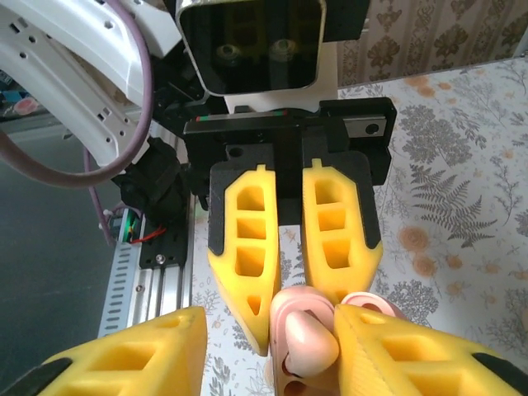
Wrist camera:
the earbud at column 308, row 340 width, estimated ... 1.4 cm.
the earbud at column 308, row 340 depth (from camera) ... 8.5 cm.
